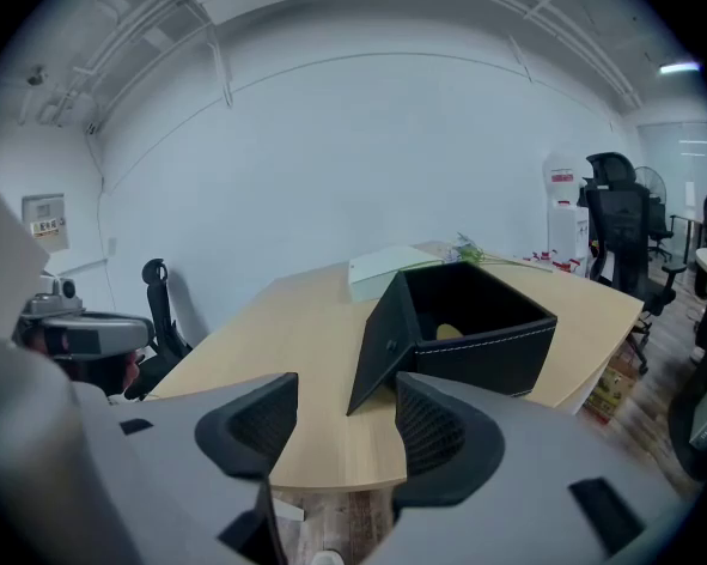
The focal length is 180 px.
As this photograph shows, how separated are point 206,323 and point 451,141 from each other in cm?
225.6

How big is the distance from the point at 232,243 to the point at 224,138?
0.738m

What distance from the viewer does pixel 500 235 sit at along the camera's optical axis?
1.102m

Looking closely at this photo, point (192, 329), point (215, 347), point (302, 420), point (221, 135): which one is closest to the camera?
point (302, 420)

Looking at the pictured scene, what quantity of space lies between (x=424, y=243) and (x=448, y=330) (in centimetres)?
89.5

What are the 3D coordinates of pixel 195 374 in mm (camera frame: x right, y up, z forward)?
(-330, -193, 280)

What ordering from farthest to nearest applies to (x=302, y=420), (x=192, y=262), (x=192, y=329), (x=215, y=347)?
(x=192, y=329)
(x=192, y=262)
(x=215, y=347)
(x=302, y=420)

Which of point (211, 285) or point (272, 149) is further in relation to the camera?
point (211, 285)

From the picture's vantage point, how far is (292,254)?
108.8 cm

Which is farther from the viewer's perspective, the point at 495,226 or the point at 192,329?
the point at 192,329

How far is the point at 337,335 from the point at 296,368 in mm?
99

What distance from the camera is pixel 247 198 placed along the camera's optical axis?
0.975 meters

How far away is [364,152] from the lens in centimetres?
93.8

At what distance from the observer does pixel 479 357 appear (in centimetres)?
11.7

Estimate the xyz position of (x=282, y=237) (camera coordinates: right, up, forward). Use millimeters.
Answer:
(-437, 279, 1056)

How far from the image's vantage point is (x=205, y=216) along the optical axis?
3.223 ft

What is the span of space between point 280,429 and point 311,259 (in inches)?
42.51

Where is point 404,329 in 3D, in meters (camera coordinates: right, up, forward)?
(0.046, -0.043, 0.157)

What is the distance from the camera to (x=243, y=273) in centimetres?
110.6

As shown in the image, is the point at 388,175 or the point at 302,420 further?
the point at 388,175

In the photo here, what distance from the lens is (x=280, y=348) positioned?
32.9 centimetres

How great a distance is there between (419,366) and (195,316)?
1.735 metres

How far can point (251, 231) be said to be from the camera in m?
1.034
